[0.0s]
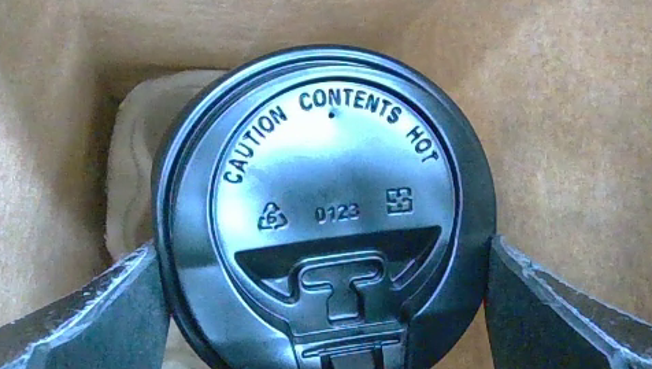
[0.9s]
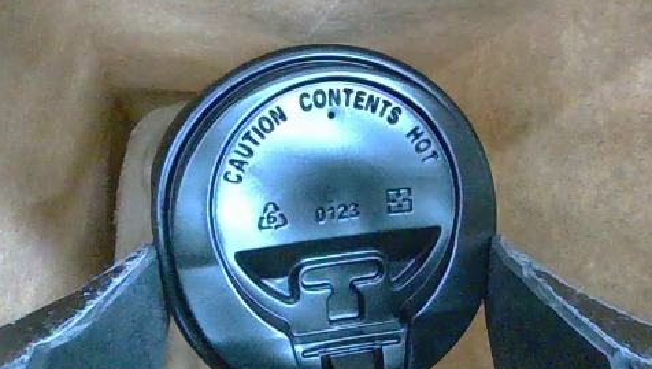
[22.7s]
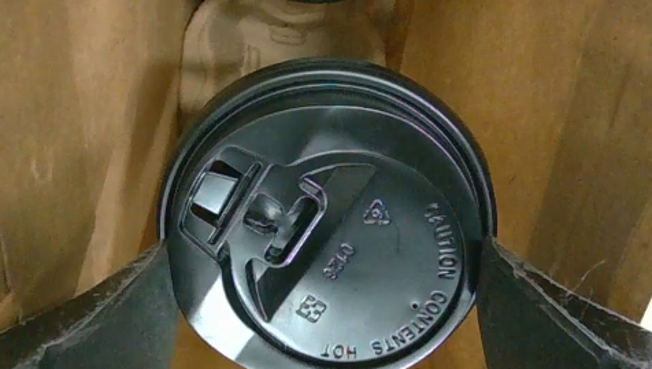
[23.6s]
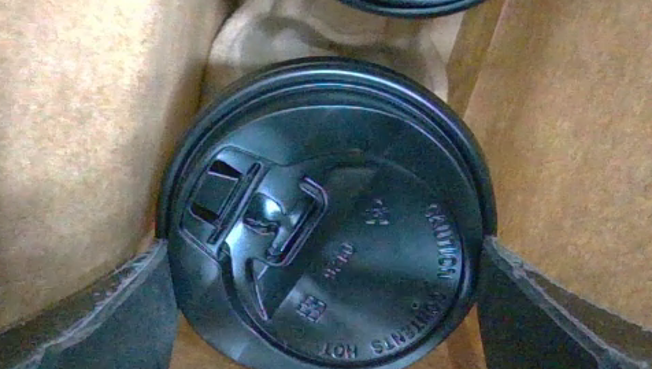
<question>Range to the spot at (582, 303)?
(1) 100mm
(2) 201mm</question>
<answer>(1)</answer>
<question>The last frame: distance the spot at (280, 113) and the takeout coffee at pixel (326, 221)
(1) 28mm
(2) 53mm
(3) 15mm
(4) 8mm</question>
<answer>(1)</answer>
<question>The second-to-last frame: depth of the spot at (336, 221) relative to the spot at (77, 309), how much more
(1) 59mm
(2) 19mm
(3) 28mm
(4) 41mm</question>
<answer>(4)</answer>
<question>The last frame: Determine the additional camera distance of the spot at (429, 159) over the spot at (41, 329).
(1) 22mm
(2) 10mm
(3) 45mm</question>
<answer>(3)</answer>
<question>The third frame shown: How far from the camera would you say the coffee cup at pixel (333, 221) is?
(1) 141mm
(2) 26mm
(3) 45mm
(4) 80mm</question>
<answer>(1)</answer>
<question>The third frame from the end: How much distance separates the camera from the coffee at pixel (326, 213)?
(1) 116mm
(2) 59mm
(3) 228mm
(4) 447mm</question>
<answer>(1)</answer>
